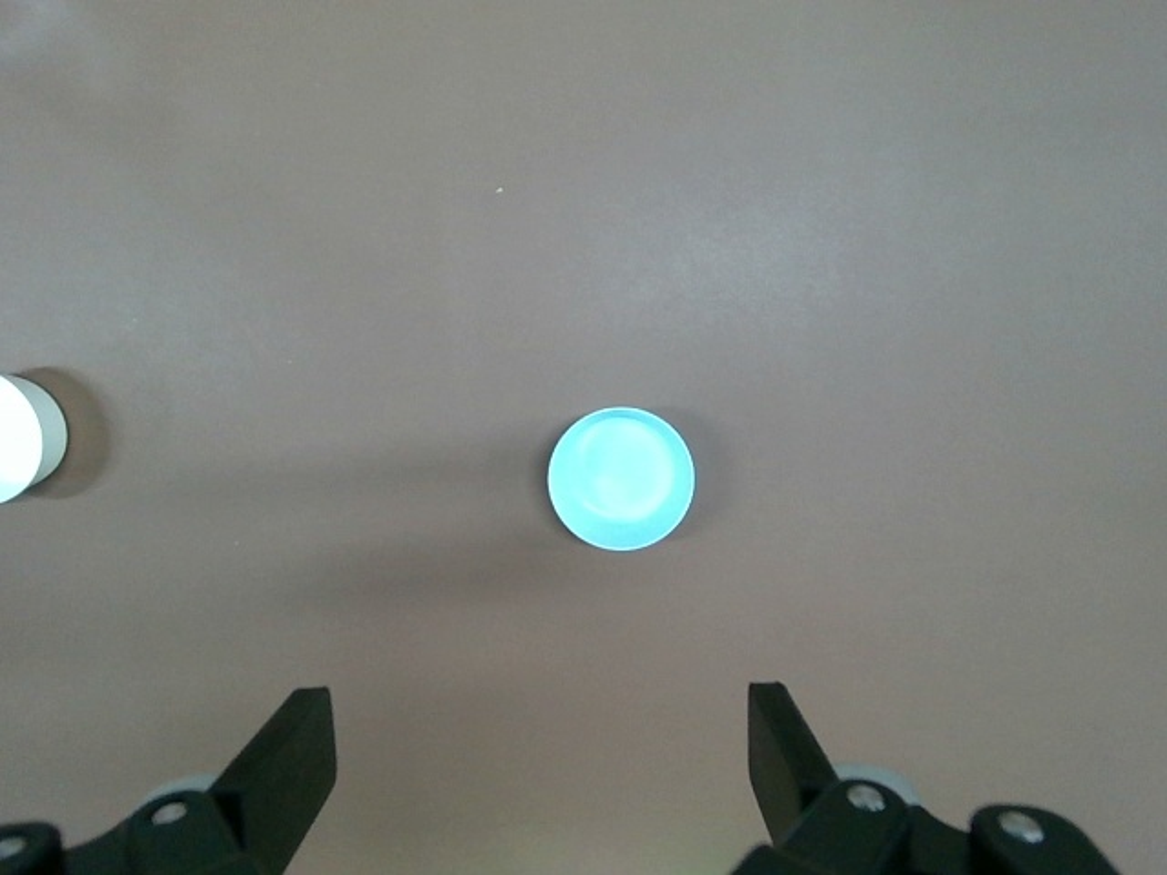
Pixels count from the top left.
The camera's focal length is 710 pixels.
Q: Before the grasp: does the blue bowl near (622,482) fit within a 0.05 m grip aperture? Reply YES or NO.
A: NO.
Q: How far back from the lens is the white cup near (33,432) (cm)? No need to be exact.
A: About 59 cm.
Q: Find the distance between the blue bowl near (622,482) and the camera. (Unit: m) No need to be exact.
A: About 0.62 m.
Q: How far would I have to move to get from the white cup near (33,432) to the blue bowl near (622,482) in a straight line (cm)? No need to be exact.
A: About 50 cm.
